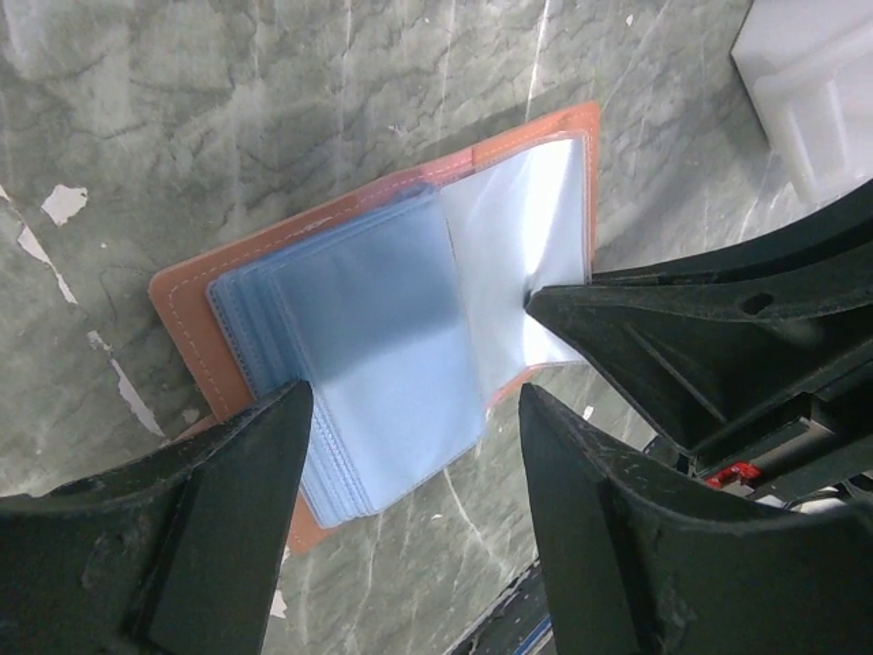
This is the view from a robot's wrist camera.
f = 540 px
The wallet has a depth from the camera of 6.0 in.
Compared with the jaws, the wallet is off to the left.
